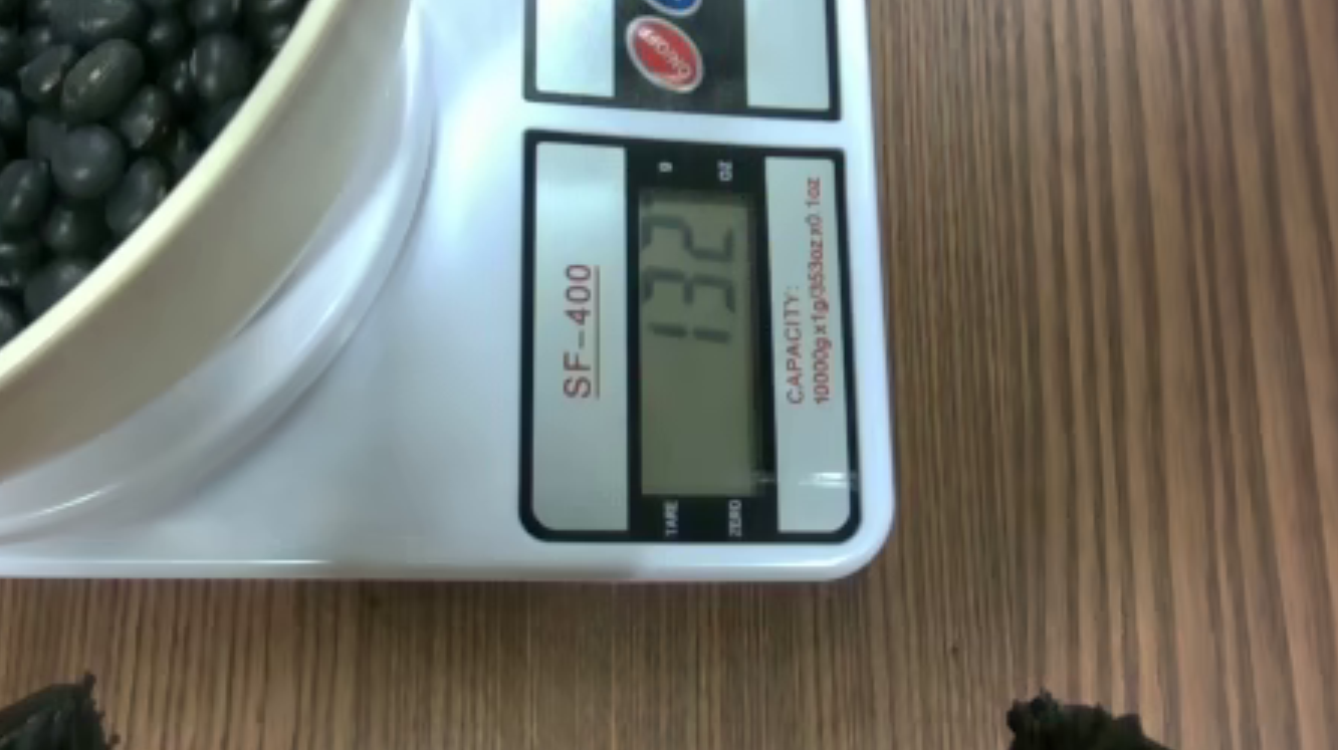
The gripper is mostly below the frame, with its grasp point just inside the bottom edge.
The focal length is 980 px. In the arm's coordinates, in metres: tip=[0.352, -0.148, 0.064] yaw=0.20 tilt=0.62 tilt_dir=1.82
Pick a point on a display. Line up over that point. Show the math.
Display: pixel (691, 227)
Going straight down, the gripper lands at: (591, 664)
Offset right in the image: about 0.016 m
Offset up in the image: about 0.073 m
Image right, in the arm's axes = (cos(yaw), sin(yaw)) = (cos(0.20), sin(0.20)) = (0.980, 0.199)
Image up, in the arm's axes = (-sin(yaw), cos(yaw)) = (-0.199, 0.980)
Move = offset right * image right + offset up * image up = 0.016 * (0.980, 0.199) + 0.073 * (-0.199, 0.980) = (0.001, 0.075) m
New position = tip + move = (0.352, -0.148) + (0.001, 0.075) = (0.353, -0.073) m
Length of the move = sqrt(0.001^2 + 0.075^2) = 0.075 m
Lined up before the move (within 0.02 m)? 0.075 >= 0.02, so no
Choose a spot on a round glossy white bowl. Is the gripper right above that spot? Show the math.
Round glossy white bowl: pixel (88, 353)
Going straight down, the gripper lands at: (591, 664)
Offset right in the image: about -0.039 m
Offset up in the image: about 0.033 m
Image right, in the arm's axes = (cos(yaw), sin(yaw)) = (cos(0.20), sin(0.20)) = (0.980, 0.199)
Image up, in the arm's axes = (-sin(yaw), cos(yaw)) = (-0.199, 0.980)
Move = offset right * image right + offset up * image up = -0.039 * (0.980, 0.199) + 0.033 * (-0.199, 0.980) = (-0.045, 0.025) m
New position = tip + move = (0.352, -0.148) + (-0.045, 0.025) = (0.307, -0.123) m
Length of the move = sqrt((-0.045)^2 + 0.025^2) = 0.051 m
Lined up (within 0.02 m)? 0.051 >= 0.02, so no
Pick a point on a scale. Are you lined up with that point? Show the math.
Scale: pixel (552, 384)
Going straight down, the gripper lands at: (591, 664)
Offset right in the image: about -0.006 m
Offset up in the image: about 0.045 m
Image right, in the arm's axes = (cos(yaw), sin(yaw)) = (cos(0.20), sin(0.20)) = (0.980, 0.199)
Image up, in the arm's axes = (-sin(yaw), cos(yaw)) = (-0.199, 0.980)
Move = offset right * image right + offset up * image up = -0.006 * (0.980, 0.199) + 0.045 * (-0.199, 0.980) = (-0.015, 0.043) m
New position = tip + move = (0.352, -0.148) + (-0.015, 0.043) = (0.337, -0.105) m
Length of the move = sqrt((-0.015)^2 + 0.043^2) = 0.046 m
Lined up (within 0.02 m)? 0.046 >= 0.02, so no
